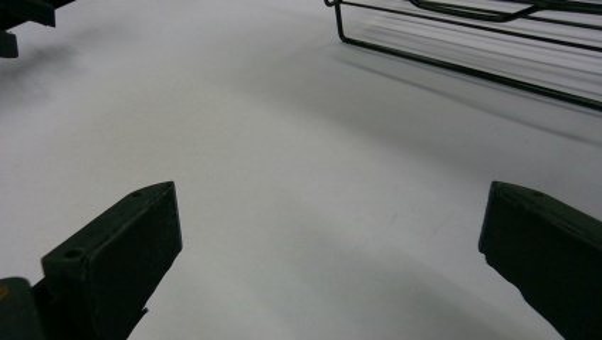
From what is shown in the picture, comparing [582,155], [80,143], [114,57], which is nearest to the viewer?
[582,155]

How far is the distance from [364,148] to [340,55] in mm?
103

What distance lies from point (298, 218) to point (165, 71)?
0.214 m

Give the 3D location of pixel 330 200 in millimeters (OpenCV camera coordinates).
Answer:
(15, 16, 162)

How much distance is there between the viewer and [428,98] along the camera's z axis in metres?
0.197

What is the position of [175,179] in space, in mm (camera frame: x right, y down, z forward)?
(-78, 6, 193)

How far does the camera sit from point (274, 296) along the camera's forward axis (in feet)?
0.441

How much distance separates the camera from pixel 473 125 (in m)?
0.176

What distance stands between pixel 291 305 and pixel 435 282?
0.198ft

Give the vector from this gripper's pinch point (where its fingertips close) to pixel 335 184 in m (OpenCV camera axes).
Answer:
(0.010, 0.002, 0.055)

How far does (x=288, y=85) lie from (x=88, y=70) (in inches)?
9.27

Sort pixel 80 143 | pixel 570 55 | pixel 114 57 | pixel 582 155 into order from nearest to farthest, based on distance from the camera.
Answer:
pixel 582 155, pixel 570 55, pixel 80 143, pixel 114 57

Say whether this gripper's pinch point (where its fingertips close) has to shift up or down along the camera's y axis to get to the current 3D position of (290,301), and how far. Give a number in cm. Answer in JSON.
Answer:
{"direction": "down", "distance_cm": 5.0}

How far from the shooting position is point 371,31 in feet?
0.861

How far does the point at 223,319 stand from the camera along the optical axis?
13.2cm

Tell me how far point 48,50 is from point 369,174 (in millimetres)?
438

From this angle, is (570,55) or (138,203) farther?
(570,55)

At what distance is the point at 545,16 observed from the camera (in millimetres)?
230

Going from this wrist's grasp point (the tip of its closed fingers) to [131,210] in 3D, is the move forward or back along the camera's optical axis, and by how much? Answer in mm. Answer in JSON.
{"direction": "back", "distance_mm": 42}

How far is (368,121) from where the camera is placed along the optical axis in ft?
0.638

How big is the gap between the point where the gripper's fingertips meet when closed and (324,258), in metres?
0.045

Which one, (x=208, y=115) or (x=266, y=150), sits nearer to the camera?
(x=266, y=150)

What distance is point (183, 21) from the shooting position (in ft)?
1.165

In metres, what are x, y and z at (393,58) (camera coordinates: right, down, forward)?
(0.071, -0.084, 0.232)

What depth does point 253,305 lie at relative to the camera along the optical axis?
134 mm

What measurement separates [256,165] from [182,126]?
0.077 m

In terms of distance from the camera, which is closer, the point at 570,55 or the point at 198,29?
the point at 570,55
